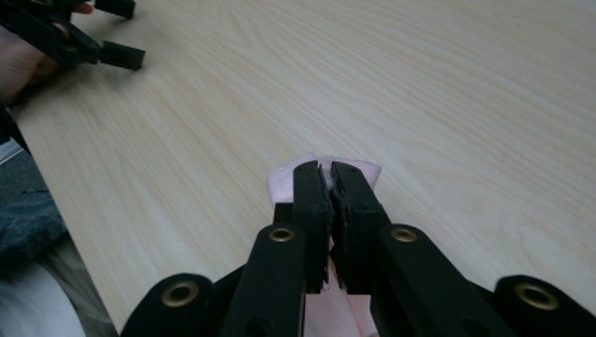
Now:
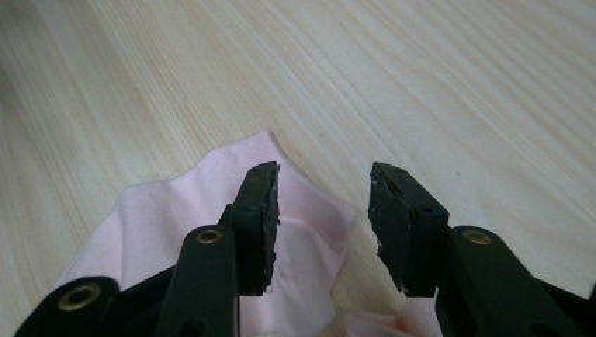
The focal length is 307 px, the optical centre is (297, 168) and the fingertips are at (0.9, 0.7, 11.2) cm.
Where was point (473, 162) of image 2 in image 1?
[396, 142]
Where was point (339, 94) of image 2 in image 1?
[314, 119]
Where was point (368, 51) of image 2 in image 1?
[327, 93]
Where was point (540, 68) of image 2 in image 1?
[427, 86]
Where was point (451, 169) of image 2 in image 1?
[384, 147]
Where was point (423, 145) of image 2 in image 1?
[366, 138]
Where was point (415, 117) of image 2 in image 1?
[359, 124]
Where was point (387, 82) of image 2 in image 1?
[340, 108]
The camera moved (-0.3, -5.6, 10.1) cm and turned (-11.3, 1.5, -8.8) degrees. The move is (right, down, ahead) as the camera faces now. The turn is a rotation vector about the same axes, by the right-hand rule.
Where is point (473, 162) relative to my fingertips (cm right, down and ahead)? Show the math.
Same point in image 1: (396, 142)
Lens distortion: small
With the camera's turn undone = (396, 142) rotated by (11.3, -1.5, 8.8) degrees = (398, 95)
Parallax in x = 398 - 473 = -75 px
Pixels from centre = 398 - 297 = 101 px
Depth = (focal length · move right - pixels from centre · move ahead) / parallax = (307 · (-0.3) - 101 · 10.1) / (-75) = (-92.1 - 1020.1) / (-75) = -1112.2 / (-75) = 14.8 cm
Right of the camera = (x - centre x) · depth / focal length = (473 - 297) · 14.8 / 307 = 8.5 cm
Down from the camera = (y - centre y) · depth / focal length = (162 - 168) · 14.8 / 307 = -0.3 cm
Offset = (right, down, depth) - fingertips = (8.5, -0.3, 14.8) - (0.9, 0.7, 11.2) = (7.6, -1.0, 3.6) cm
Is that point where the fingertips would close? no
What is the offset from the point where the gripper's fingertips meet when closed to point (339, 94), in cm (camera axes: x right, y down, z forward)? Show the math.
Same point in image 1: (314, 119)
Lens distortion: small
With the camera's turn undone = (314, 119) rotated by (11.3, -1.5, 8.8) degrees = (319, 57)
Parallax in y = 57 - 94 = -37 px
Pixels from centre = 57 - 168 = -111 px
Depth = (focal length · move down - pixels from centre · move ahead) / parallax = (307 · (-5.6) - (-111) · 10.1) / (-37) = (-1719.2 - (-1121.1)) / (-37) = -598.1 / (-37) = 16.2 cm
Right of the camera = (x - centre x) · depth / focal length = (339 - 297) · 16.2 / 307 = 2.2 cm
Down from the camera = (y - centre y) · depth / focal length = (94 - 168) · 16.2 / 307 = -3.9 cm
Offset = (right, down, depth) - fingertips = (2.2, -3.9, 16.2) - (0.9, 0.7, 11.2) = (1.3, -4.6, 5.0) cm
Is that point where the fingertips would close? no
